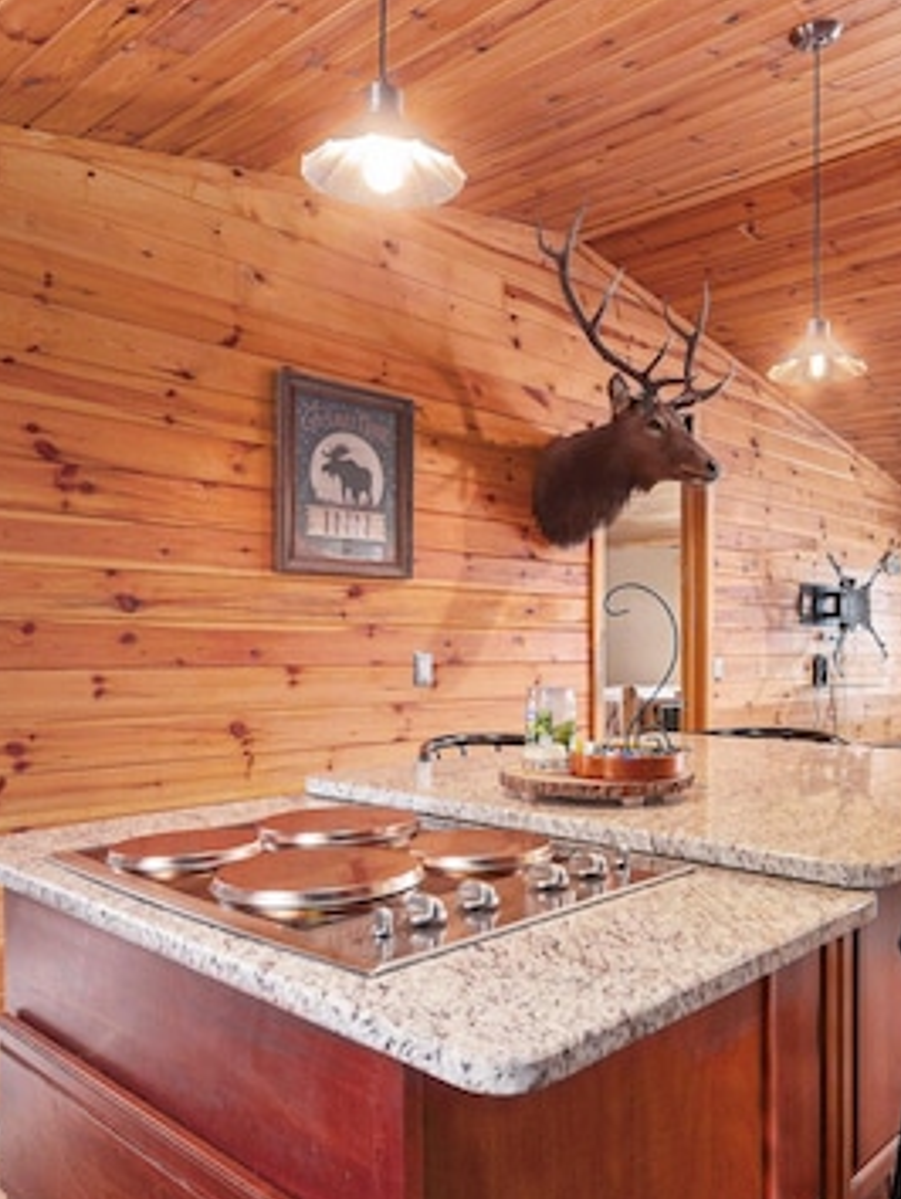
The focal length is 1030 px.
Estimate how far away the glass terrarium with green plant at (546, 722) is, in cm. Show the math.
Edges: (553, 685), (547, 770)
True size ≈ 17.0 cm
Size in pixels = √((553 − 547)² + (770 − 685)²) = 85 px
Depth = focal length × true size / size in pixels = 1030 × 17.0 / 85 = 206.0 cm
